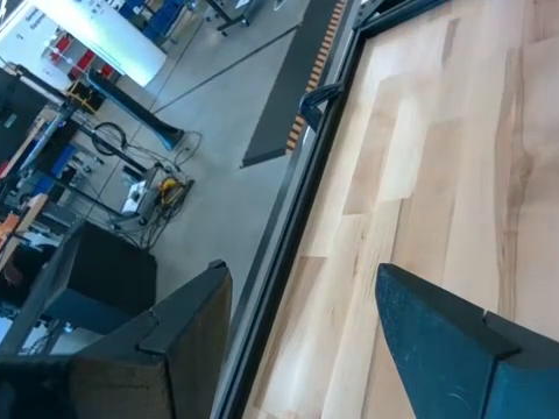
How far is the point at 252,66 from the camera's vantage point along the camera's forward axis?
3.33 metres

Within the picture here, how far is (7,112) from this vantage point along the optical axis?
249.6 cm

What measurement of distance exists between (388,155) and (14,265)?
2.79 meters

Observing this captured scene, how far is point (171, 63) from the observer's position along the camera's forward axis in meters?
5.22

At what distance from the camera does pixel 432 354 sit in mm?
75

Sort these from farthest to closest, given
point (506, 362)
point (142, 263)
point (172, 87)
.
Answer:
point (172, 87)
point (142, 263)
point (506, 362)

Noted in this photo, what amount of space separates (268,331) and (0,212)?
2.89m

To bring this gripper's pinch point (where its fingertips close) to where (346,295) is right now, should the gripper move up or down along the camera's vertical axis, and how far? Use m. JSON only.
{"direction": "down", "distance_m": 0.066}

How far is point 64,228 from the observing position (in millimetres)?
2543

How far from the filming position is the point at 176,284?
7.492 ft

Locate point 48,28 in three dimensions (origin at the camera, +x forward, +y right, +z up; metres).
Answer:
(4.430, -2.774, 2.172)

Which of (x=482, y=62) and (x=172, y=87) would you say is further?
(x=172, y=87)

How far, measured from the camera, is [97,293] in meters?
2.01

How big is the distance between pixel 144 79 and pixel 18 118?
2.50m

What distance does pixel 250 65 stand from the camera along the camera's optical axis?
132.62 inches

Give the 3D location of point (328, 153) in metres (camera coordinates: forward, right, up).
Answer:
(0.527, 0.068, 0.078)

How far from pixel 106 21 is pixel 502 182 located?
5137mm

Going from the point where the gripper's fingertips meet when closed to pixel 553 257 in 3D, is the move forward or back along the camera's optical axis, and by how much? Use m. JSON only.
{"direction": "forward", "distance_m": 0.166}

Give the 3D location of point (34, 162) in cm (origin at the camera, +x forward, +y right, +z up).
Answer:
(277.1, -184.3, 35.5)

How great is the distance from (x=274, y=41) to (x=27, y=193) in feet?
7.67

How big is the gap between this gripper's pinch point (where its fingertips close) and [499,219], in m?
0.27

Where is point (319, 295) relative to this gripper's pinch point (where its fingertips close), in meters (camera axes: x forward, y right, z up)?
(0.295, 0.035, -0.072)

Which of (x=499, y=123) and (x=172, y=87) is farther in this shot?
(x=172, y=87)

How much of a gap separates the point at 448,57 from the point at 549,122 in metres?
0.17

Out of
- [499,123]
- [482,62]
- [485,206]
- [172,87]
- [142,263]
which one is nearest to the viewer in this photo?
[485,206]

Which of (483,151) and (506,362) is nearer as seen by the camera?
(506,362)

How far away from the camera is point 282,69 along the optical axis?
2.83 meters
